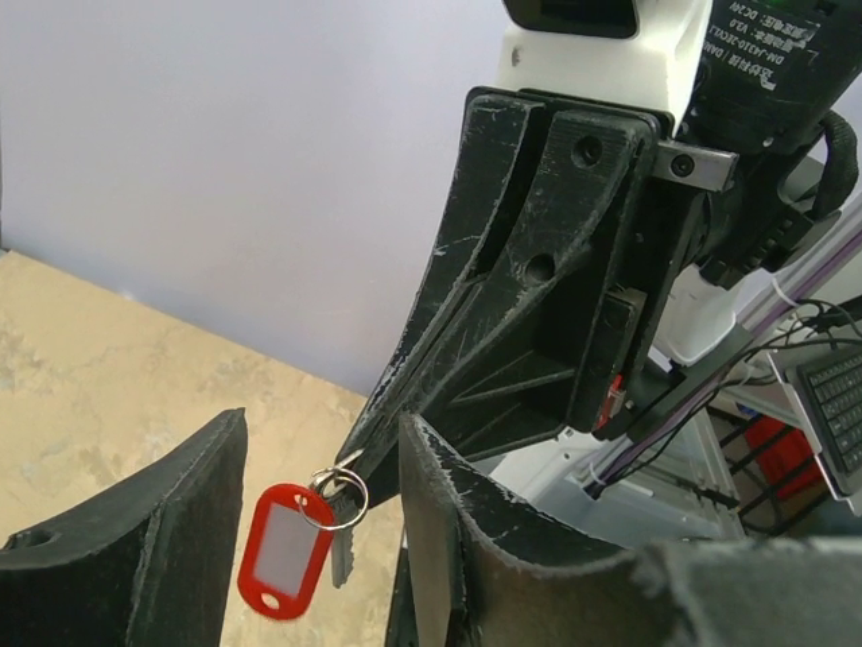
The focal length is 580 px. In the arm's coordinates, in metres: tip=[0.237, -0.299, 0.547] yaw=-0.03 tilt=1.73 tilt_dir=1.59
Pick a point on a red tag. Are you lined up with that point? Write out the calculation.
Red tag: pixel (286, 551)
Going straight down, the gripper lands: below the picture
Error right in the picture: about 0.001 m
Error up in the picture: about -0.017 m, ignoring height (the point only appears above the landing spot because of the viewpoint)
Picture right, in the arm's axes = (cos(yaw), sin(yaw)) = (cos(-0.03), sin(-0.03)) = (1.000, -0.030)
Picture up, in the arm's axes = (-sin(yaw), cos(yaw)) = (0.030, 1.000)
Move = error right * picture right + error up * picture up = 0.001 * (1.000, -0.030) + (-0.017) * (0.030, 1.000) = (0.000, -0.017) m
Target = tip + move = (0.237, -0.299) + (0.000, -0.017) = (0.237, -0.316) m
Length of the move = sqrt(0.000^2 + (-0.017)^2) = 0.017 m
Lined up (within 0.02 m)? 0.017 < 0.02, so yes
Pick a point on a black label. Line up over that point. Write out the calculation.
Black label: pixel (757, 37)
Going straight down, the gripper lands: below the picture
Error right in the picture: about 0.113 m
Error up in the picture: about 0.105 m
Picture right, in the arm's axes = (cos(yaw), sin(yaw)) = (cos(-0.03), sin(-0.03)) = (1.000, -0.030)
Picture up, in the arm's axes = (-sin(yaw), cos(yaw)) = (0.030, 1.000)
Move = error right * picture right + error up * picture up = 0.113 * (1.000, -0.030) + 0.105 * (0.030, 1.000) = (0.116, 0.102) m
Target = tip + move = (0.237, -0.299) + (0.116, 0.102) = (0.353, -0.197) m
Length of the move = sqrt(0.116^2 + 0.102^2) = 0.154 m
Already lined up (within 0.02 m)? 0.154 >= 0.02, so no
